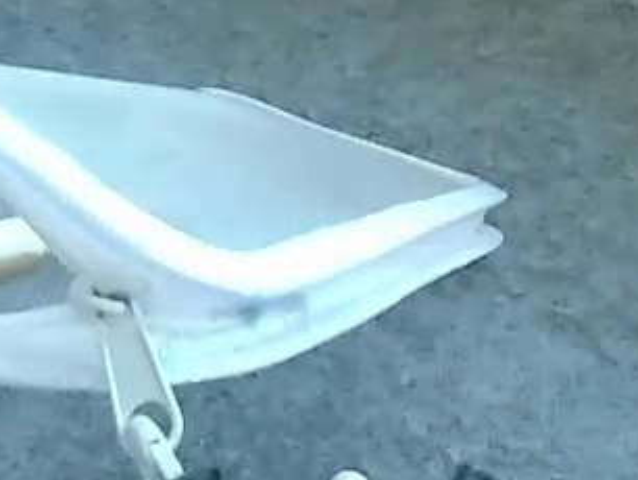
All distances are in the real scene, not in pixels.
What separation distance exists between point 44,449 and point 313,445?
0.243ft

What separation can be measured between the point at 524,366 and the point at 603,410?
2.6cm

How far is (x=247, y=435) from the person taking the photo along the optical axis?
258 mm

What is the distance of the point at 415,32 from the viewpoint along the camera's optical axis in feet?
1.45

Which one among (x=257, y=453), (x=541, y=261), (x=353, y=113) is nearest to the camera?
(x=257, y=453)

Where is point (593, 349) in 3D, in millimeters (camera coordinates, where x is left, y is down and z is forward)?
(-83, 33, 287)

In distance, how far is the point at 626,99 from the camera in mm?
402

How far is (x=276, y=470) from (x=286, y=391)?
0.03 metres

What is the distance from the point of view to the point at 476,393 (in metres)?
0.27

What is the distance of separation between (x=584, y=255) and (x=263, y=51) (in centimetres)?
17.5

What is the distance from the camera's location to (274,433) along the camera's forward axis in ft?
0.85

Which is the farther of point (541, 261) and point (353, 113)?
point (353, 113)

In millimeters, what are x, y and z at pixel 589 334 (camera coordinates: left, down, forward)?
(-83, 29, 292)

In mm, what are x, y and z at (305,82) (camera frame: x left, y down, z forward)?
(6, -66, 403)

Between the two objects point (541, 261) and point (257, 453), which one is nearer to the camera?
point (257, 453)

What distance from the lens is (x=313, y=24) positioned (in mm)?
443

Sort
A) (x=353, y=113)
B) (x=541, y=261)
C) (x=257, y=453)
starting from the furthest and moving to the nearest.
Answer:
(x=353, y=113), (x=541, y=261), (x=257, y=453)

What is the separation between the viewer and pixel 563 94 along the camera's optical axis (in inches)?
15.87

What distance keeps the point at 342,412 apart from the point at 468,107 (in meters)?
0.17

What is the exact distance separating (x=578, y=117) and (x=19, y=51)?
0.24 m

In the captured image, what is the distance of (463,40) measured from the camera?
0.43 m

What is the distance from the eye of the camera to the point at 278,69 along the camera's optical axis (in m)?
0.41
